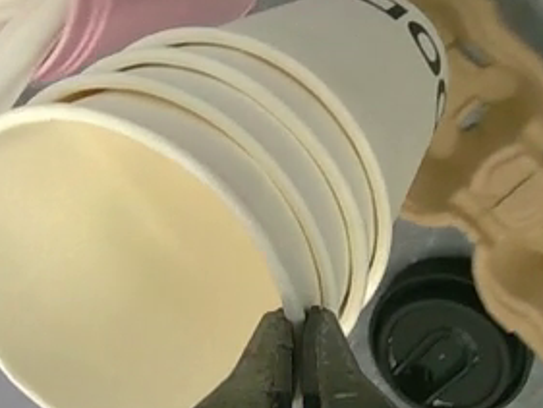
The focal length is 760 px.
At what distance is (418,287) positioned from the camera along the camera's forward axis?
0.40 meters

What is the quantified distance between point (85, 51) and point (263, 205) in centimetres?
18.2

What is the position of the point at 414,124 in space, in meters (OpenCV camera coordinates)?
(0.041, -0.022, 0.215)

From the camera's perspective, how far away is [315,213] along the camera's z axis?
0.15 meters

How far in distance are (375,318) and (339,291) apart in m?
0.27

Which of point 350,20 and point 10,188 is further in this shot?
point 350,20

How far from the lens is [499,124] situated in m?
0.35

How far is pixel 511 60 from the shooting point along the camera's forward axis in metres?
0.32

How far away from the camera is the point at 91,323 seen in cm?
19.4

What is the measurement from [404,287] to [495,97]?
11.1 centimetres

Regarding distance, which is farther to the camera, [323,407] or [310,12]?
[310,12]

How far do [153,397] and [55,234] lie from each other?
47mm

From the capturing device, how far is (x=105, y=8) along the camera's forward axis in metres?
0.29

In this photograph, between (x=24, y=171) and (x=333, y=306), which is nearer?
(x=333, y=306)

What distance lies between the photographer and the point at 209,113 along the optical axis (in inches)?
5.65

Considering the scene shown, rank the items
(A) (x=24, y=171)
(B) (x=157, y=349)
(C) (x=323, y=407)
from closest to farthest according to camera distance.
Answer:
(C) (x=323, y=407) → (A) (x=24, y=171) → (B) (x=157, y=349)

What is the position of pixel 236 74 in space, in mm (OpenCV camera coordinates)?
(-7, -27, 157)

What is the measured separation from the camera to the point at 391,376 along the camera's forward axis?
16.06 inches

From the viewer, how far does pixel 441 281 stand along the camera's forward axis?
394 mm

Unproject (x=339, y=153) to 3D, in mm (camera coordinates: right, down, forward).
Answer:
(15, -11, 164)

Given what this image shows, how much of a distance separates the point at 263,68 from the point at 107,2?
14.2cm

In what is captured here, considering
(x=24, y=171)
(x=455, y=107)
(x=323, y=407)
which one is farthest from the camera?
(x=455, y=107)

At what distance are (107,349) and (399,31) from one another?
12.5 centimetres
